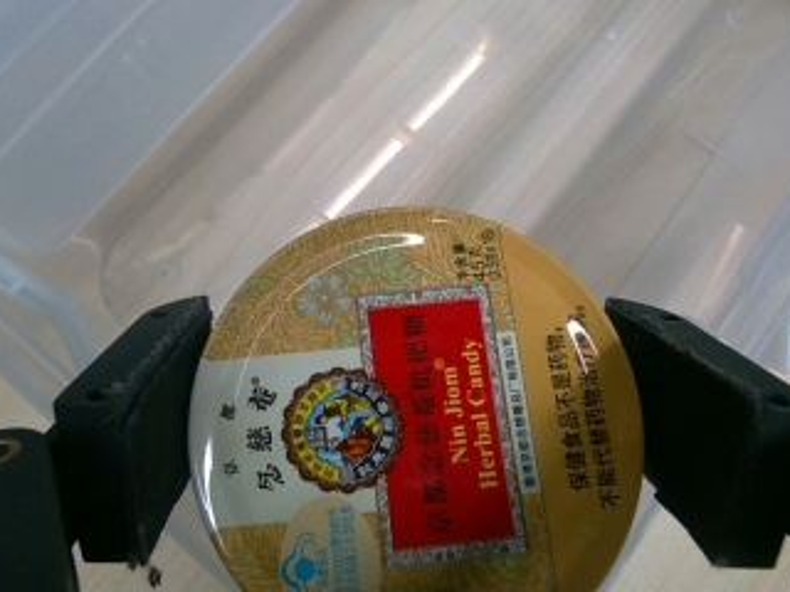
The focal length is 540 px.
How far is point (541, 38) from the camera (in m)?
0.242
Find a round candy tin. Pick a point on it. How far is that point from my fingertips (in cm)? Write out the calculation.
Where the fingertips would meet: pixel (403, 331), depth ~ 11.4 cm
Round candy tin: pixel (418, 413), depth ~ 7.7 cm
Ahead = object depth - fingertip depth = 7.7 - 11.4 = -3.7 cm
Right of the fingertips ~ -0.1 cm
Down from the fingertips ~ 0.9 cm
Distance = sqrt(ahead**2 + right**2 + down**2) = sqrt((-3.7)**2 + (-0.1)**2 + 0.9**2) = 3.8 cm
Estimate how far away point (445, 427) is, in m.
0.077
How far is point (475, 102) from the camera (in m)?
0.235
